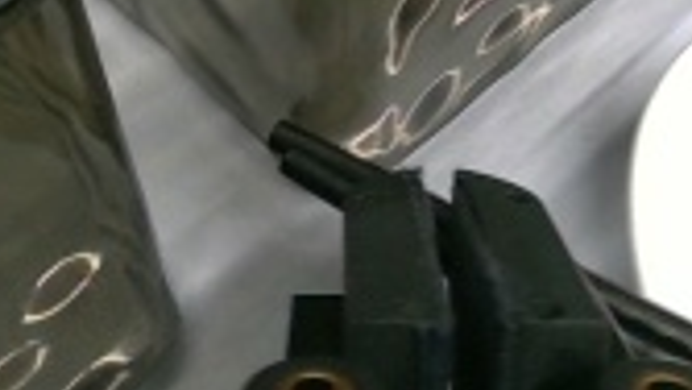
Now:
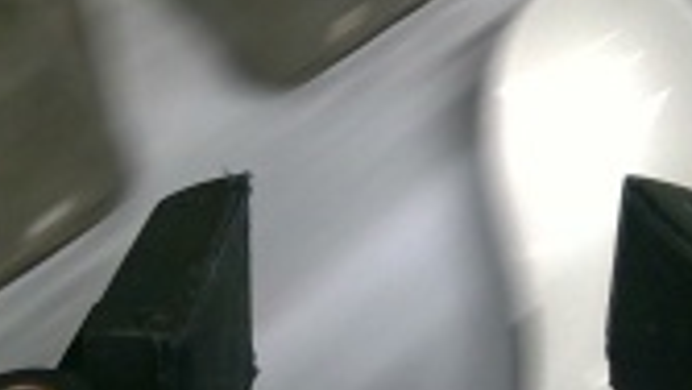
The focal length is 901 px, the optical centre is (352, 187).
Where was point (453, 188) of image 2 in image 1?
hidden
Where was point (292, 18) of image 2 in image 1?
[369, 105]
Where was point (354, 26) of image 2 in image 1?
[439, 101]
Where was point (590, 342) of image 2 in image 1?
out of view
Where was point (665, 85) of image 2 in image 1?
out of view
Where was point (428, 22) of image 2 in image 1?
[522, 84]
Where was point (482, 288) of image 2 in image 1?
out of view
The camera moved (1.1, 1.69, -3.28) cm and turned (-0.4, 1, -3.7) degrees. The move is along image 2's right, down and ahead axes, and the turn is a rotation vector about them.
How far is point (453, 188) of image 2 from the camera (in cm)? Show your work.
Same point in image 1: hidden, so can't triangulate
Depth by eye ~ 16.3 cm
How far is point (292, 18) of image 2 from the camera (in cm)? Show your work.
Same point in image 1: (369, 105)
Lens distortion: small
Corrected for the turn = (369, 105) rotated by (0.4, -1, 3.7) degrees = (359, 99)
Shift in y = 99 - 18 = 81 px
Pixels from centre = 99 - 187 = -88 px
Depth = (focal length * move down - pixels from centre * move ahead) / shift = (901 * 1.69 - (-88) * (-3.28)) / 81 = (1522.69 - 288.64) / 81 = 1234.05 / 81 = 15.2 cm
